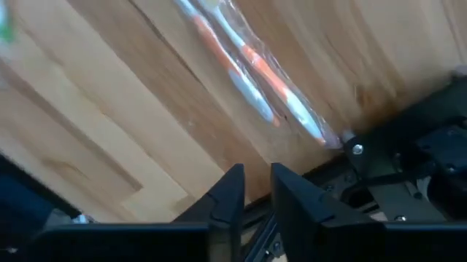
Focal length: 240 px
**Please report the distance between the lens and the orange-handled wrapped toothbrush at 262,68.
[A] 20.1 cm
[B] 5.0 cm
[C] 10.1 cm**
A

**how far should the hand go to the side and up or down to be in front of the orange-handled wrapped toothbrush at 262,68
[A] right 1.0 cm / up 3.5 cm
[B] right 1.0 cm / down 3.5 cm**
A

